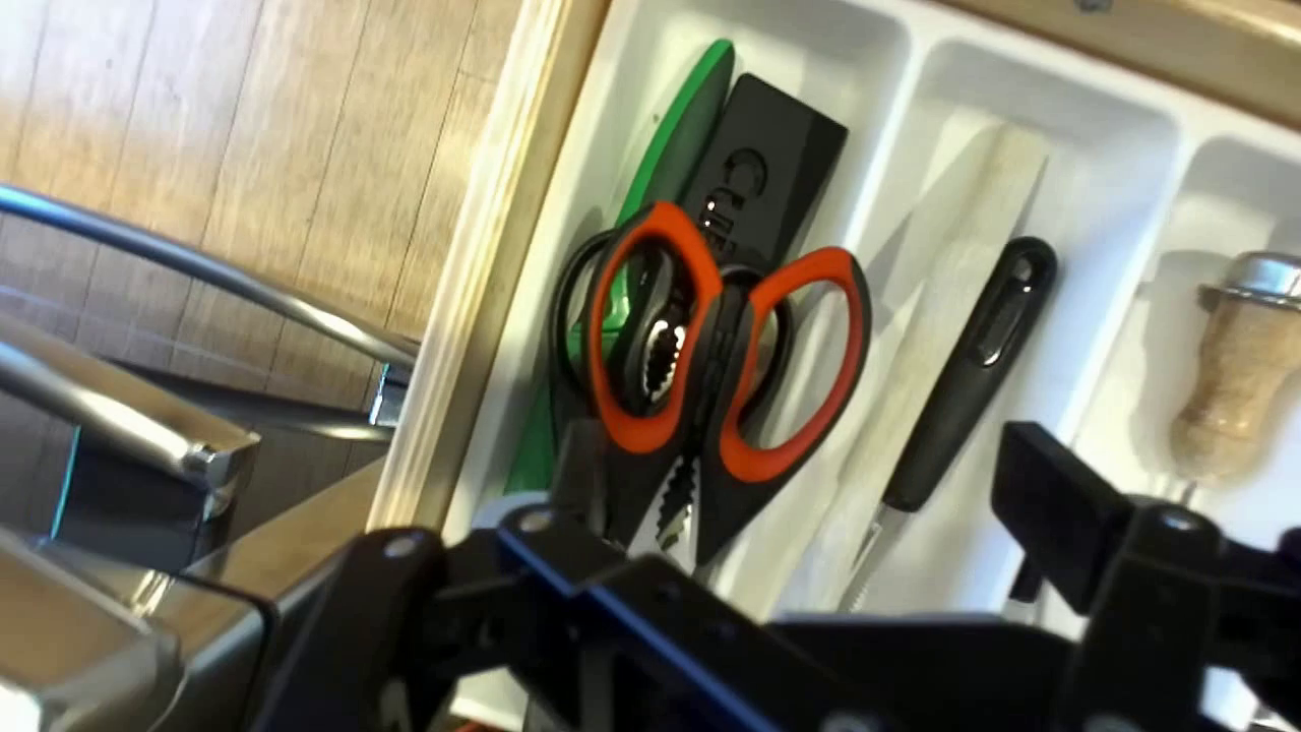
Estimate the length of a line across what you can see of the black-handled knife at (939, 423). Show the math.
True size ≈ 1.8 cm
Edges: (920, 414), (967, 438)
Apparent size = √((967 - 920)² + (438 - 414)²) = 53 px
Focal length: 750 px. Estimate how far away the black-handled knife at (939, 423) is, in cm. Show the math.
Depth = focal length · true size / apparent size = 750 · 1.8 / 53 = 25.5 cm
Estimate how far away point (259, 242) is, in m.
1.085
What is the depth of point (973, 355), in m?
0.262
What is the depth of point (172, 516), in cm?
28.9
